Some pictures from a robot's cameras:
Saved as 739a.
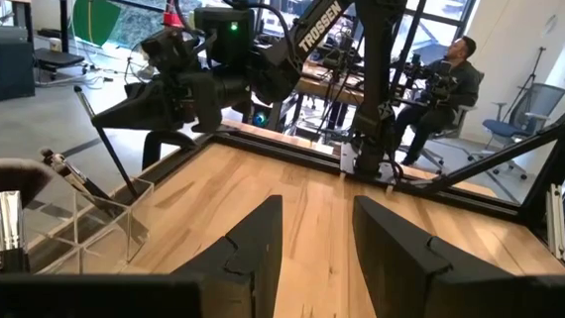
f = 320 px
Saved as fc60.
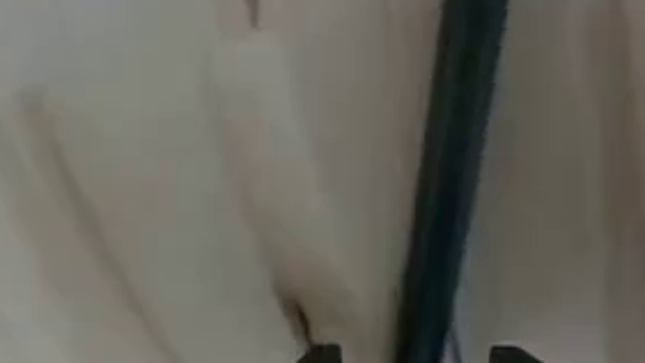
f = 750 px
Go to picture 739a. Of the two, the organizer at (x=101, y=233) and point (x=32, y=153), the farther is point (x=32, y=153).
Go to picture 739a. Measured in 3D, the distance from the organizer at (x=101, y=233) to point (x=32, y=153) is 222 cm.
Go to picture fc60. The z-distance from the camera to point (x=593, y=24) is 10 cm.
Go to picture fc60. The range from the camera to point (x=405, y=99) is 10 cm.
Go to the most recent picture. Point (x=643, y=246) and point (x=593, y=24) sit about 3 cm from each other.
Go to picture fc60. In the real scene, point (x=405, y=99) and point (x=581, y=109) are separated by 2 cm, point to point.
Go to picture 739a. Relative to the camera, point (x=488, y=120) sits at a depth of 359 cm.
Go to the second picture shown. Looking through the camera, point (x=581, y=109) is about 10 cm away.
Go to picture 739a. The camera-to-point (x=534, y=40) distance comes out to 333 cm.
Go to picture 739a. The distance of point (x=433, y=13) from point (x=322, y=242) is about 428 cm.
